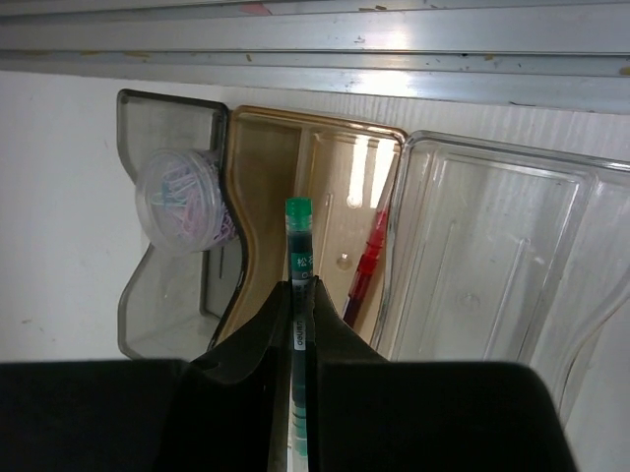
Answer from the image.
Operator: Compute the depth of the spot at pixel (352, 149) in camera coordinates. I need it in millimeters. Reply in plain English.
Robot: Measured from the camera, the spot at pixel (352, 149) is 215 mm away.
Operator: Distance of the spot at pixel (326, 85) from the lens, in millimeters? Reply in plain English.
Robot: The z-distance from the camera to the spot at pixel (326, 85) is 233 mm.
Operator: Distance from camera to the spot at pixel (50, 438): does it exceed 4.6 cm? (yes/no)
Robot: no
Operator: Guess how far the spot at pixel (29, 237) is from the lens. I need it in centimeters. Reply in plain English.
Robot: Looking through the camera, the spot at pixel (29, 237) is about 38.8 cm away.
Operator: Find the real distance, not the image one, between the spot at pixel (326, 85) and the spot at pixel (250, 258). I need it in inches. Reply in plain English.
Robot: The real-world distance between the spot at pixel (326, 85) and the spot at pixel (250, 258) is approximately 4.5 in.
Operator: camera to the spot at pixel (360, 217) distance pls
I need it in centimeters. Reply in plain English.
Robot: The spot at pixel (360, 217) has a depth from the camera of 22.0 cm.
